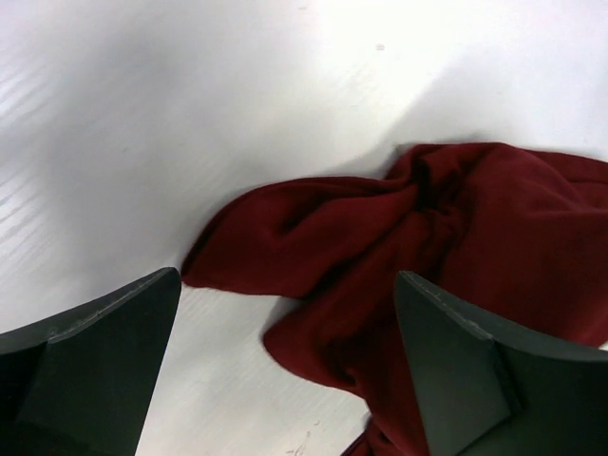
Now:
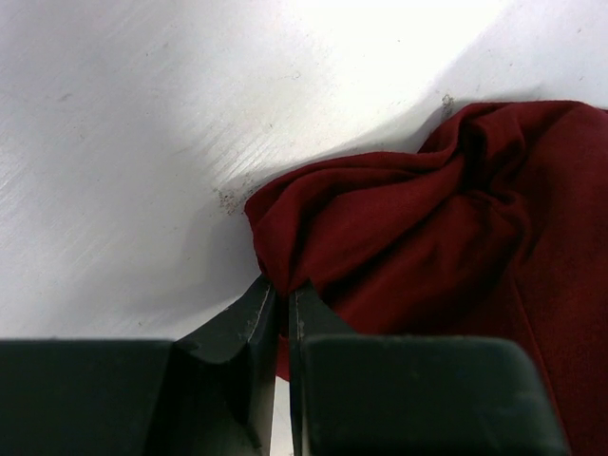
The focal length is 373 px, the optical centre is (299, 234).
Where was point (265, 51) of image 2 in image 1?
[268, 110]
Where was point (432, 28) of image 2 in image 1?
[384, 92]
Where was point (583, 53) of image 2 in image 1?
[506, 108]
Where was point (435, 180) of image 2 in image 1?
[393, 198]
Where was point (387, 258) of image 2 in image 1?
[359, 257]
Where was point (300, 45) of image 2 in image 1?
[291, 105]
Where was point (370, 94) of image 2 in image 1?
[342, 137]
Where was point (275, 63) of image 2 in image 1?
[275, 117]
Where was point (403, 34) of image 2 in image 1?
[363, 97]
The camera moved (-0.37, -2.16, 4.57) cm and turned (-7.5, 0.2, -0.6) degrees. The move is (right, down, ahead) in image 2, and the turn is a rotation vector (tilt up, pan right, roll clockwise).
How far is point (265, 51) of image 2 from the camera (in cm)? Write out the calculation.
In image 1: (268, 110)
Lens distortion: small
Without the rotation = (268, 110) rotated by (7.5, -0.2, 0.6) degrees = (267, 53)
Disparity in x = 267 − 265 = 2 px, too small to triangulate
Depth ≈ 10.6 cm
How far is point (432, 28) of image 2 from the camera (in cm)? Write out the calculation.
In image 1: (384, 92)
Lens distortion: small
Without the rotation = (384, 92) rotated by (7.5, -0.2, 0.6) degrees = (390, 34)
Disparity in x = 390 − 432 = -42 px
Pixels from centre = 390 − 299 = 91 px
Depth = (focal length × move right − pixels from centre × move ahead) / disparity = (373 × (-0.37) − 91 × 4.57) / (-42) = (-138.01 − 415.87) / (-42) = -553.88 / (-42) = 13.2 cm
